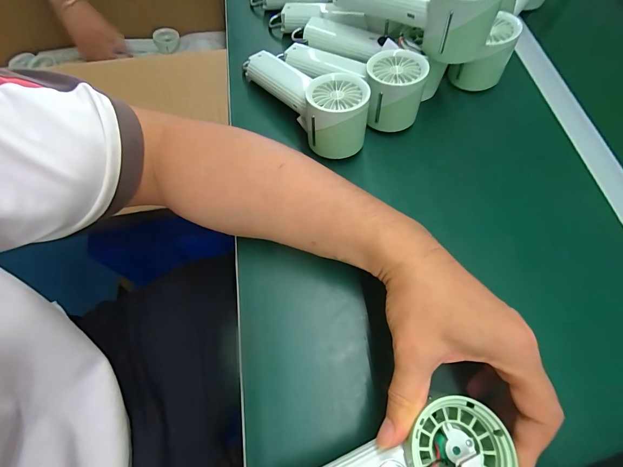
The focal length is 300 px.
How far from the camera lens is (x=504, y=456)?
0.185 meters

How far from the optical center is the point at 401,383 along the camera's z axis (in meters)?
0.196

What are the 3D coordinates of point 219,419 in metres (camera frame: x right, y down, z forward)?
(-0.116, 0.233, 0.379)

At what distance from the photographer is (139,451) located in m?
0.345

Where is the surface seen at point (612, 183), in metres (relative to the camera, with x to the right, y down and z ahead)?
(0.323, -0.054, 0.324)

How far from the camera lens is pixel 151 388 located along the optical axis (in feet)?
1.248

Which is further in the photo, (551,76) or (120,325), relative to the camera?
(120,325)

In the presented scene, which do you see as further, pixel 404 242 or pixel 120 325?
pixel 120 325

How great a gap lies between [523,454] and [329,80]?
0.334 meters

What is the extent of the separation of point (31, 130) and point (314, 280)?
0.232 meters

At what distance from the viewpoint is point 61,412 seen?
0.262m

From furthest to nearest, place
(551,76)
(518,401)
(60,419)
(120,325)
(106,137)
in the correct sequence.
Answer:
(120,325) → (551,76) → (60,419) → (106,137) → (518,401)

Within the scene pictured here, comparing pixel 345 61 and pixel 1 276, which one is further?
pixel 345 61

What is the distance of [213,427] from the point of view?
37.4cm

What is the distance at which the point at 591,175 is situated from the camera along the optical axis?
0.336 meters

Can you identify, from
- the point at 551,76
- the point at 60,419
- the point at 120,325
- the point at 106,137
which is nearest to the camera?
the point at 106,137

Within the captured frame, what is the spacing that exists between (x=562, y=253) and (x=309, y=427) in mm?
343

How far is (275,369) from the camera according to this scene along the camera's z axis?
25.7 centimetres

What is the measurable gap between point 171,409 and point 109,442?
0.090 metres

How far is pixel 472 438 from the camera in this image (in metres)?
0.193

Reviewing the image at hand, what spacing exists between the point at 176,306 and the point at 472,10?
1.575 feet

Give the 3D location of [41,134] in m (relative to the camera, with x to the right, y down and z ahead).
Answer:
(-0.174, -0.064, 0.195)

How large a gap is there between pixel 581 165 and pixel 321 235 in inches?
12.80
